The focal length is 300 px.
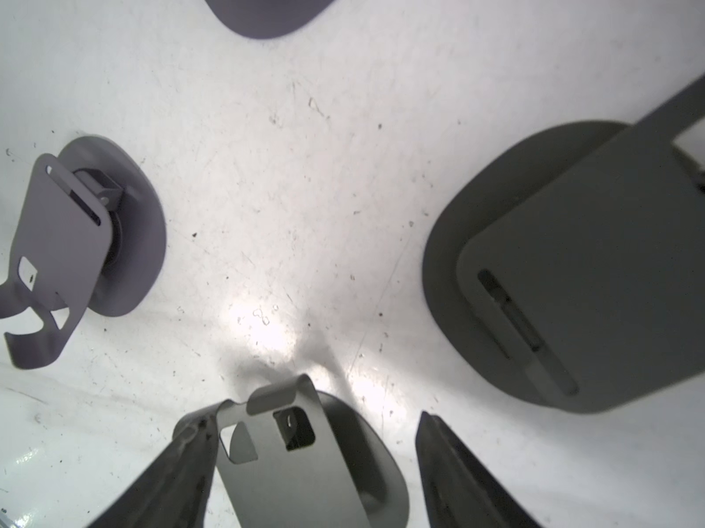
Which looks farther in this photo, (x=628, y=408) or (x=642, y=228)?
(x=628, y=408)

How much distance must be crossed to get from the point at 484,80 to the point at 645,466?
0.128 m

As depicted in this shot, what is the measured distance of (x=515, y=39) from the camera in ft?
0.320

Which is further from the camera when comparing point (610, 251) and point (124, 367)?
point (124, 367)

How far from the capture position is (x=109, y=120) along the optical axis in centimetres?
12.7

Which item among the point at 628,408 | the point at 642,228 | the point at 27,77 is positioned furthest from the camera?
the point at 27,77

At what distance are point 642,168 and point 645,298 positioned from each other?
0.097 feet

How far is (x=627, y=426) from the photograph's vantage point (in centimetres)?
10.9

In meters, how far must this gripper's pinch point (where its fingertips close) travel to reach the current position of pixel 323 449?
0.020

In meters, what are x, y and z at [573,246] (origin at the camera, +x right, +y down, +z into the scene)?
(0.056, -0.004, 0.085)

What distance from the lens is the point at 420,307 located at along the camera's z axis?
11.5 centimetres

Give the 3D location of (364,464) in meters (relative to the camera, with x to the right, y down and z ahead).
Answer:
(0.004, 0.081, 0.129)

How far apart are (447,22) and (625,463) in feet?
0.483

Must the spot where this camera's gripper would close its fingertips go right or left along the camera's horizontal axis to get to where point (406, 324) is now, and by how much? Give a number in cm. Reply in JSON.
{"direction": "right", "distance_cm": 3.1}

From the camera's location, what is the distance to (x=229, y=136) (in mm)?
118

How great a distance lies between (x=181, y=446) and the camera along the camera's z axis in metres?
0.072

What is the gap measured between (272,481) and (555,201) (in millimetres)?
132

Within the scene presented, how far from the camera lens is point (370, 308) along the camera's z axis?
0.389ft

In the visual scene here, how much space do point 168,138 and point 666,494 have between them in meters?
0.221

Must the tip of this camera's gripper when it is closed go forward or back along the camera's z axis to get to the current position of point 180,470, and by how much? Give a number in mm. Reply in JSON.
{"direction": "back", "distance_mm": 27}

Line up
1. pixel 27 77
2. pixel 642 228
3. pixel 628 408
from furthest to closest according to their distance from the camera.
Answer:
1. pixel 27 77
2. pixel 628 408
3. pixel 642 228

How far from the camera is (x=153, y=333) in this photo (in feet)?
0.463

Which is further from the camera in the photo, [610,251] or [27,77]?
[27,77]

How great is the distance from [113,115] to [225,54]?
2.53 inches

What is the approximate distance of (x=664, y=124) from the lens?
77mm

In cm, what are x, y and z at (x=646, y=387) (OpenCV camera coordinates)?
(7.5, 3.0, 8.8)

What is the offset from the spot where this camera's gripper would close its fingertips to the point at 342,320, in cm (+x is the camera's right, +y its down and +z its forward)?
(0.7, -2.9, 2.7)
